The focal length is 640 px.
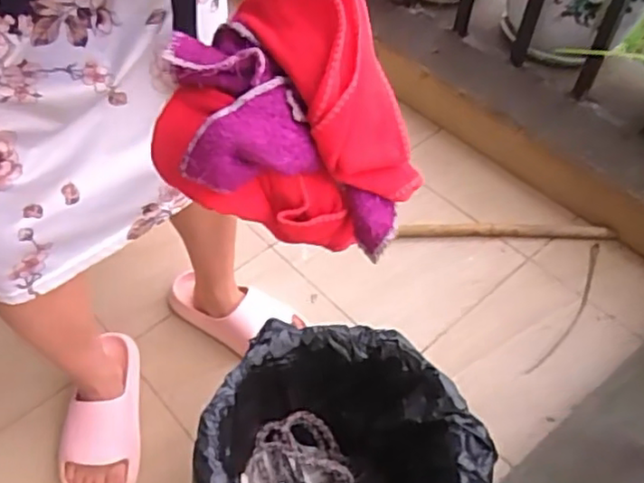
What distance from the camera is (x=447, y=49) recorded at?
1.255 meters

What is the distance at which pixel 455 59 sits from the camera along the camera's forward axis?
1252mm

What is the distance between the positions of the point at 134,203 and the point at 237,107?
30.5cm

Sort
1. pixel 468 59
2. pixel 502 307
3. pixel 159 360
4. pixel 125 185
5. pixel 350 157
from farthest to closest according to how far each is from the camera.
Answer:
pixel 468 59, pixel 502 307, pixel 159 360, pixel 125 185, pixel 350 157

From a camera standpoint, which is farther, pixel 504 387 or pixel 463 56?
pixel 463 56

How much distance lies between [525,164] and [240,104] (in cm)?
90.2

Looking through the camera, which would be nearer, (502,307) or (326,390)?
(326,390)

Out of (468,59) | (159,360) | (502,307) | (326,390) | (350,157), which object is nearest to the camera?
(350,157)

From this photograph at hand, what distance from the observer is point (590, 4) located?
3.561 ft

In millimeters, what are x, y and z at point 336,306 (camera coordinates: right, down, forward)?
(21, 101, 1012)

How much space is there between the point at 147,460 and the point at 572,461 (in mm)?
532

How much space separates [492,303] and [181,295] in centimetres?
49.2

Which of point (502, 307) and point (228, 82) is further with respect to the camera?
point (502, 307)

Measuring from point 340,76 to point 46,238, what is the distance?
35.3cm

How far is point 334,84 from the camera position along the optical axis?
0.370 m

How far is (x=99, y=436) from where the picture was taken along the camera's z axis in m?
0.825

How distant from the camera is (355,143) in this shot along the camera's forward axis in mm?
386

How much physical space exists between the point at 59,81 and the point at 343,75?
28.5cm

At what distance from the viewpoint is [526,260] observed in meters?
1.094

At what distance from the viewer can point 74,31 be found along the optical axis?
554 mm

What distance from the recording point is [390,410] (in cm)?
71.8

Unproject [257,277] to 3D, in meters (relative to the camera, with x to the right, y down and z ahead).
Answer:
(-0.111, 0.060, 1.075)

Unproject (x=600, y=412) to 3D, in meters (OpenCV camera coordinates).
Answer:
(0.331, 0.206, 0.811)
